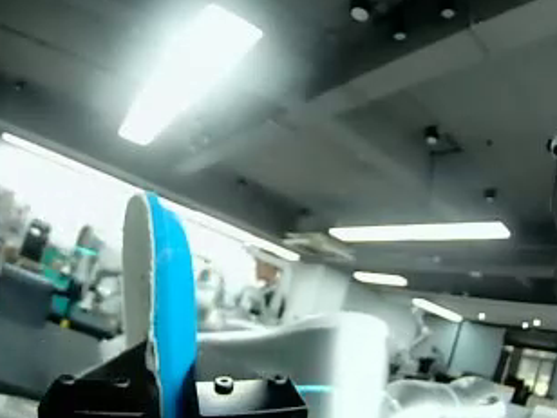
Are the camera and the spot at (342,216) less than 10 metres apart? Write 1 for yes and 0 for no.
1
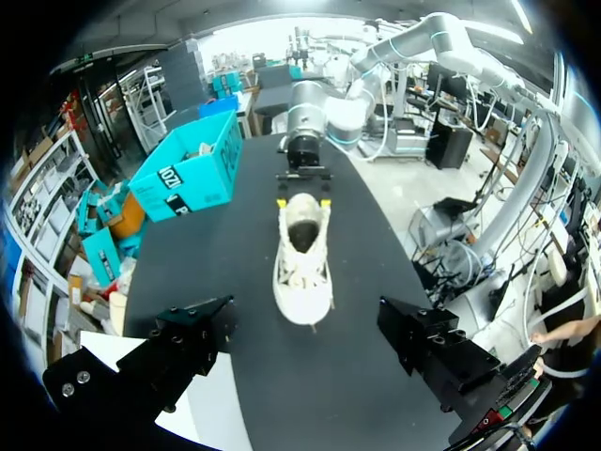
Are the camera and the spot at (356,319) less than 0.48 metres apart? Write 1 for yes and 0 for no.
1
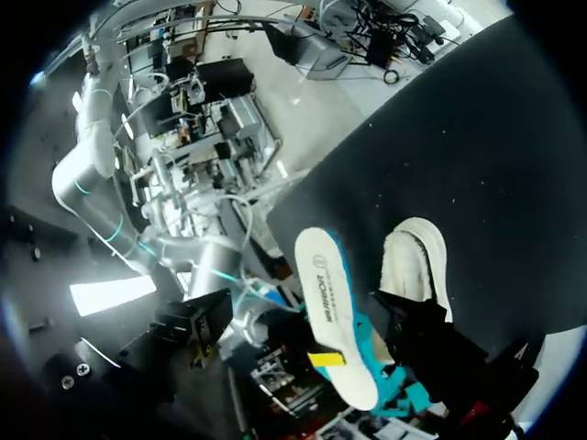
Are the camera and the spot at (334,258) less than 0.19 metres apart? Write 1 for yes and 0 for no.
1
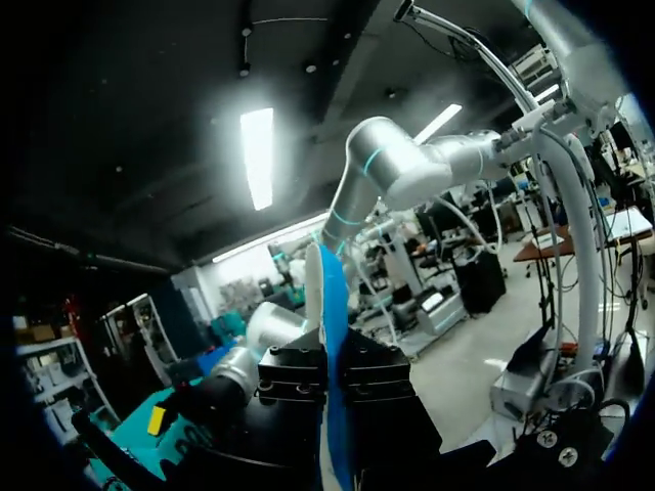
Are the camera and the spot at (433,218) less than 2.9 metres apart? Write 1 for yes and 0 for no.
1
